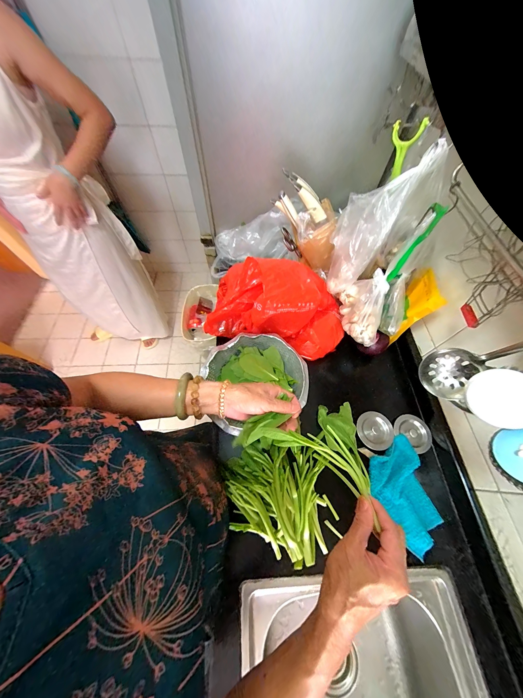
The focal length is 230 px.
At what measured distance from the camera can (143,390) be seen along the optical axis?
37.5cm

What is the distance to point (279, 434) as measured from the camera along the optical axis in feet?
1.132

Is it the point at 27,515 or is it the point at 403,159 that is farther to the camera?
the point at 403,159

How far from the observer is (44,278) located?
1993 millimetres

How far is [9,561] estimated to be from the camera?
134 mm

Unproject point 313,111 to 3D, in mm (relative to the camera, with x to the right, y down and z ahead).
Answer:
(137, -623, 608)

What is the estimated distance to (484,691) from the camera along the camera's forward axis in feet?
1.336

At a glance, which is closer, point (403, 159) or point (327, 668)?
point (327, 668)

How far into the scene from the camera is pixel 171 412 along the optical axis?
1.255 ft

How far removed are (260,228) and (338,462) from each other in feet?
2.105

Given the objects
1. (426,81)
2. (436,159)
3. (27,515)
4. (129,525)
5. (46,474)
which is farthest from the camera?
(426,81)

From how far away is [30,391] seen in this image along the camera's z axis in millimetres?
222

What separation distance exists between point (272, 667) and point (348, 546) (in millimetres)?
152

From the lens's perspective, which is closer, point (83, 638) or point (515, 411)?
point (83, 638)

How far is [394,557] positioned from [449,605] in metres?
0.411

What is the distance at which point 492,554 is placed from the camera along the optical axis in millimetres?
448

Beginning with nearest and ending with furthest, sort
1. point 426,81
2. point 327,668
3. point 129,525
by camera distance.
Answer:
point 129,525 < point 327,668 < point 426,81

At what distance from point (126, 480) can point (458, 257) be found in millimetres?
603

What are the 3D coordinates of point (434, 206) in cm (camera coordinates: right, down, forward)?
(27.7, -22.8, 37.0)

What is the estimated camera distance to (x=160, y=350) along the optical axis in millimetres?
1634

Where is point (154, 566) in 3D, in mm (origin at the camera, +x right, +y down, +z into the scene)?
(-88, 178, 190)

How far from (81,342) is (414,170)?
6.927ft

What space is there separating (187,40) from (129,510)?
726 mm
